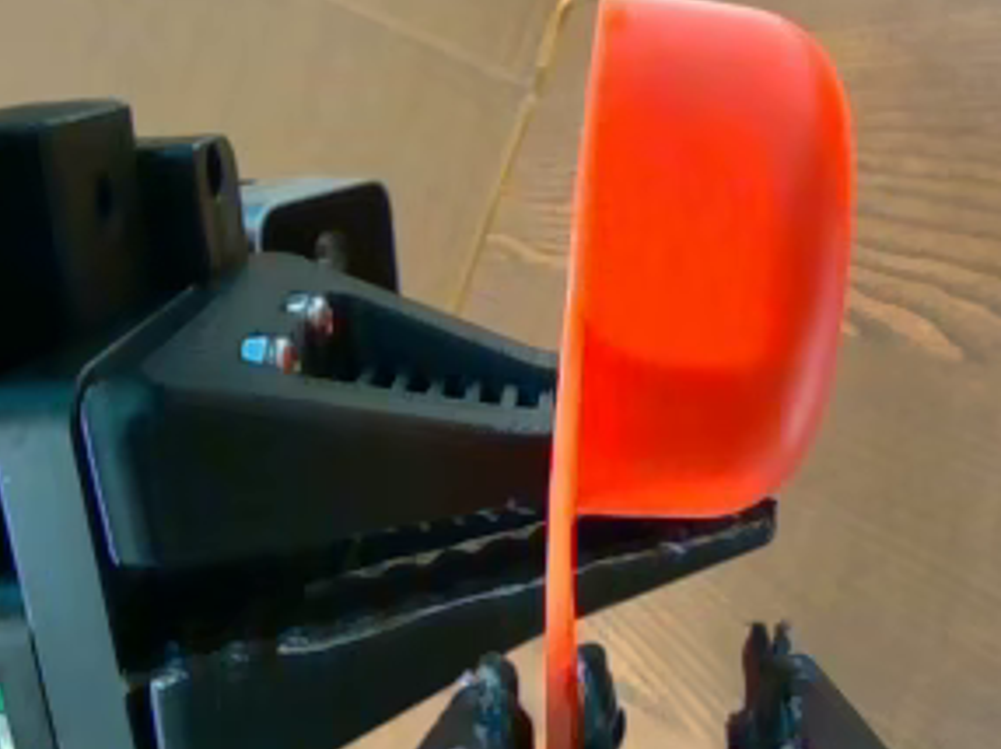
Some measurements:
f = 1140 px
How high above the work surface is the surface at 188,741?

around 269 mm

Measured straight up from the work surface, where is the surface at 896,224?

around 0 mm

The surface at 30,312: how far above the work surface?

around 296 mm

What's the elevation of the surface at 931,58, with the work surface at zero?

around 0 mm

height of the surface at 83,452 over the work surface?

around 288 mm

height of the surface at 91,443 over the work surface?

around 288 mm

